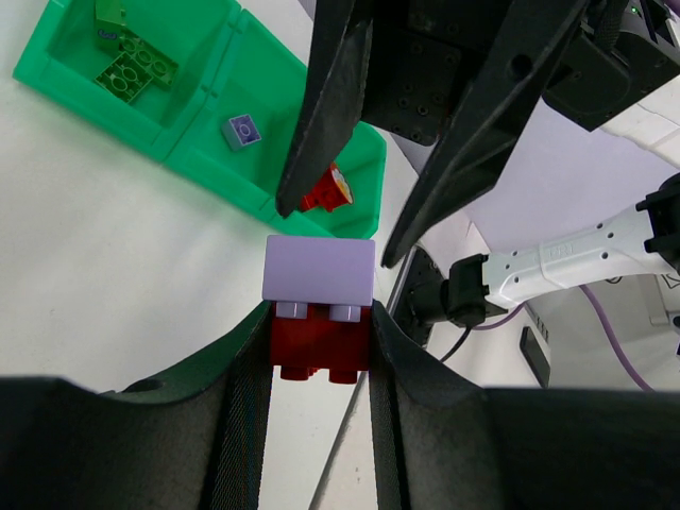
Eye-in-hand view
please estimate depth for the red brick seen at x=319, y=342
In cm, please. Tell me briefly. About 12.4 centimeters from the camera.
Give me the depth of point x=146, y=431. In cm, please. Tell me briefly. Maybe 4.9 centimeters.
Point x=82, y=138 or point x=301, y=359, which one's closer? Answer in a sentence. I'd say point x=301, y=359.
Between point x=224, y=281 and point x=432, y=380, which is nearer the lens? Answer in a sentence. Point x=432, y=380 sits closer.
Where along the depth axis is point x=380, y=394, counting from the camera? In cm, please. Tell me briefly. Roughly 9.5 centimeters.
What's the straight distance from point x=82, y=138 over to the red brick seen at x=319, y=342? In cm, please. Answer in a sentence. The distance is about 34.3 centimeters.
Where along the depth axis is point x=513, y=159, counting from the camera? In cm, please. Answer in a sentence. It's 73.6 centimeters away.
